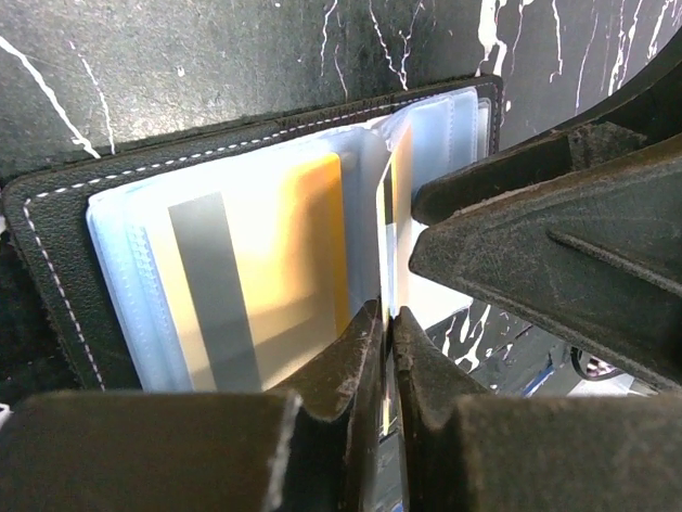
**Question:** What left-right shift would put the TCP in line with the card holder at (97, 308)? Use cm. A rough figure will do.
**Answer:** Left 6 cm.

